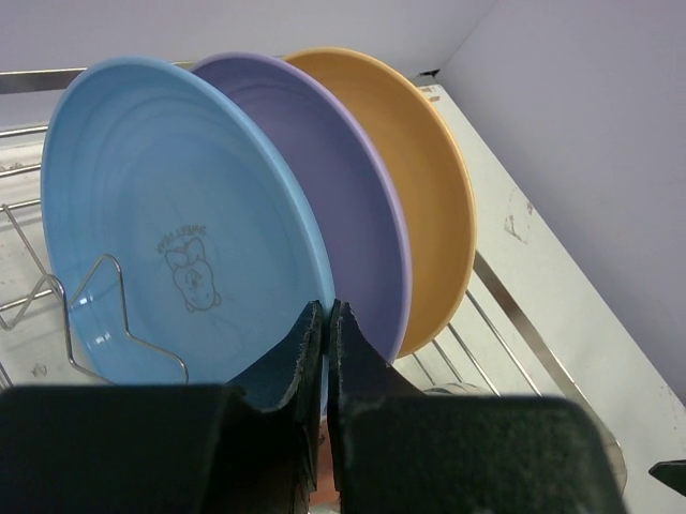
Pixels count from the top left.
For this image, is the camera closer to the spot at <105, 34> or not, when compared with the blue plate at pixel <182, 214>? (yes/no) no
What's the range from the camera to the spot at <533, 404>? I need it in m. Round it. 0.03 metres
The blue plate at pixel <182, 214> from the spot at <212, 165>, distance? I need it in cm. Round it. 3 centimetres
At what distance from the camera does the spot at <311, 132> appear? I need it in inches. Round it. 7 inches
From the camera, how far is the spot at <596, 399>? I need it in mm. 505 millimetres
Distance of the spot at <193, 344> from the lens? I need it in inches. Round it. 7 inches
